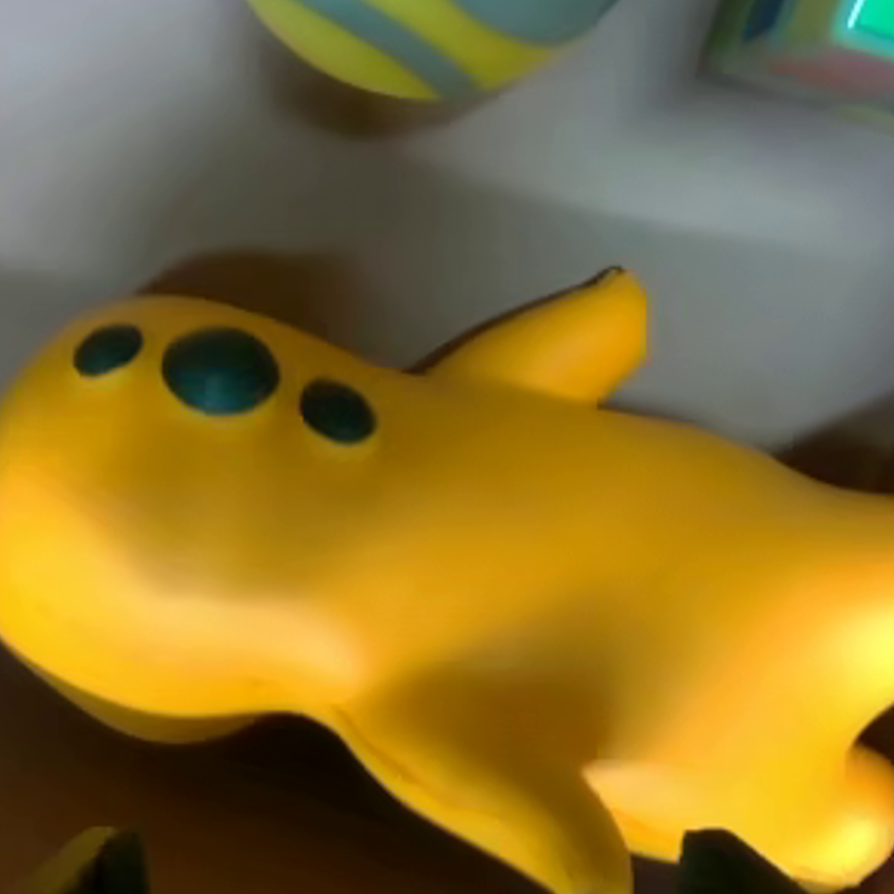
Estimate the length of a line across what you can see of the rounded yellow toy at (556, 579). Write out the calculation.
Real span ≈ 11.7 cm
Edges: (38, 358), (874, 715)
Span in the image = √((874 - 38)² + (715 - 358)²) = 909 px
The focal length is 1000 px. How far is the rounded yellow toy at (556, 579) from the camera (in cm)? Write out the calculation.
Depth = focal length × real span / span in the image = 1000 × 11.7 / 909 = 12.9 cm
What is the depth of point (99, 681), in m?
0.13
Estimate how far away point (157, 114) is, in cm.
16.1
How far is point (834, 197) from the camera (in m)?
0.16
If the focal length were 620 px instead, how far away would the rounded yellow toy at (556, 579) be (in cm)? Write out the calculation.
Depth = focal length × real span / span in the image = 620 × 11.7 / 909 = 8.0 cm
